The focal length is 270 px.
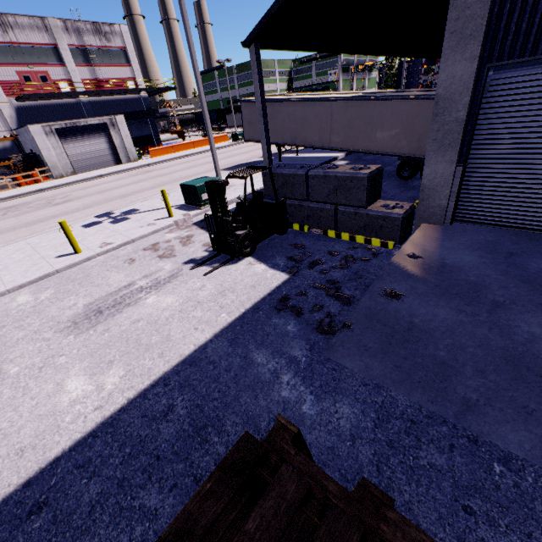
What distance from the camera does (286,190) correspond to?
921 centimetres

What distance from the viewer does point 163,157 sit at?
1315 inches

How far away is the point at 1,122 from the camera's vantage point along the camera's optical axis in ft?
95.6

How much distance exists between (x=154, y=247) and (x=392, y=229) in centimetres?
770

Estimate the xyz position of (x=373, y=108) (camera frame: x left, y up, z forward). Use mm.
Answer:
(-5475, 8701, 14539)

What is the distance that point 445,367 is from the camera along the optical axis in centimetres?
397

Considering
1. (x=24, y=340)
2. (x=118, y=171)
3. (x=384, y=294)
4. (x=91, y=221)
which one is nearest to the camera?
(x=384, y=294)

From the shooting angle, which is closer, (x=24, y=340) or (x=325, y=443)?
(x=325, y=443)

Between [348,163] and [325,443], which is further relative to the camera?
[348,163]

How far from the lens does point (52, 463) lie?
3.60m

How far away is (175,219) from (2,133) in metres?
33.4

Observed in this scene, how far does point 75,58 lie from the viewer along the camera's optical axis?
3238 centimetres

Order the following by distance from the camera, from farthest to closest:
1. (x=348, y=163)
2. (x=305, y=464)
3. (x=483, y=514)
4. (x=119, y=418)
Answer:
(x=348, y=163)
(x=119, y=418)
(x=483, y=514)
(x=305, y=464)

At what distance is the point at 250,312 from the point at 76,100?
4224cm

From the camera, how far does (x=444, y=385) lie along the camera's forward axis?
12.4 feet

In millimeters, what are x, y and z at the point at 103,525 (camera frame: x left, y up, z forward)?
(1830, -2784, 2965)

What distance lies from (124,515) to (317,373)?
2890 millimetres

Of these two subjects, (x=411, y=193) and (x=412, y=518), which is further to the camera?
(x=411, y=193)

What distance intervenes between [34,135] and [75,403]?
3202 centimetres

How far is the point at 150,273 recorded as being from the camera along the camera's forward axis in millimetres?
7852

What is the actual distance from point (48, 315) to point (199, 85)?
10.1m

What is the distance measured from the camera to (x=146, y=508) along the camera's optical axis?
305cm

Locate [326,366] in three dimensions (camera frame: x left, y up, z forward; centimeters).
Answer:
(-90, -154, 438)
